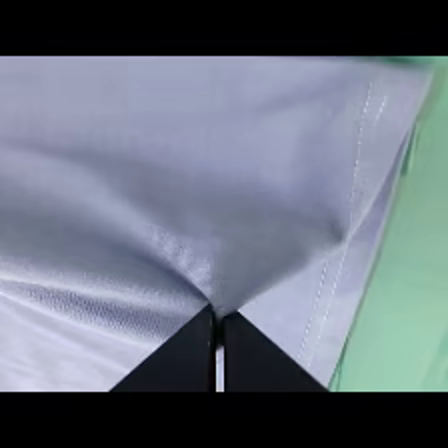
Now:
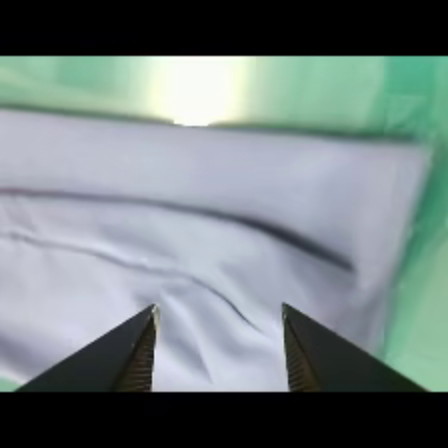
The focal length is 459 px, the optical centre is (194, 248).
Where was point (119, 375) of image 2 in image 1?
on the gripper
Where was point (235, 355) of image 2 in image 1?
hidden
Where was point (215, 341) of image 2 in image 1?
hidden
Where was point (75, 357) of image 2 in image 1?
on the gripper
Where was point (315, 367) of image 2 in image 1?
on the gripper
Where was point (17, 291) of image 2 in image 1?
out of view
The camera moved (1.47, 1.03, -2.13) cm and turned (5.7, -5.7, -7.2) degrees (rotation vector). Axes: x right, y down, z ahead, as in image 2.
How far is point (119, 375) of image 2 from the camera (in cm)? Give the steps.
In image 1: it moves with the camera, so can't triangulate
Depth by eye ≈ 12.3 cm
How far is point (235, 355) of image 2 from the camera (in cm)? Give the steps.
In image 1: hidden, so can't triangulate
Depth by eye ≈ 30.4 cm
